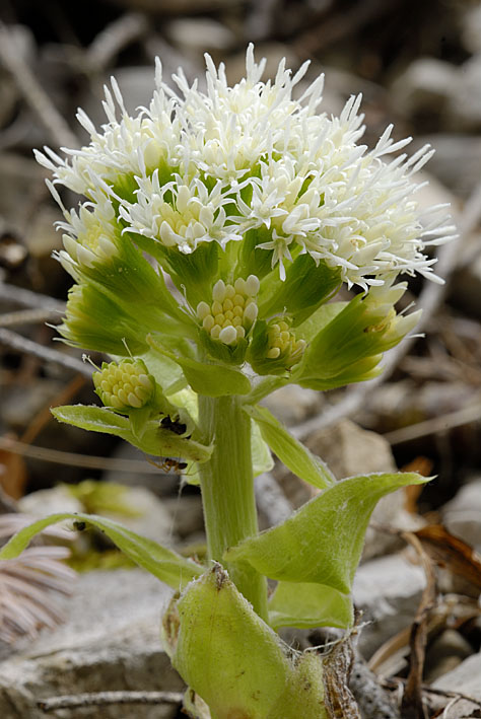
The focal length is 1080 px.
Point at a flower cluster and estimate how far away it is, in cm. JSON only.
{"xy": [242, 232], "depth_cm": 16.0}
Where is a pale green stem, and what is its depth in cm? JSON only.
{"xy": [229, 491], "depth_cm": 17.2}
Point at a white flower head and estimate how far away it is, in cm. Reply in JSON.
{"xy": [257, 176], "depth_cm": 16.4}
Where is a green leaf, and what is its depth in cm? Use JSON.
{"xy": [322, 533], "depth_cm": 16.2}
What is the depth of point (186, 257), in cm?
16.1
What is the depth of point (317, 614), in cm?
17.6
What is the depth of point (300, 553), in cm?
16.2
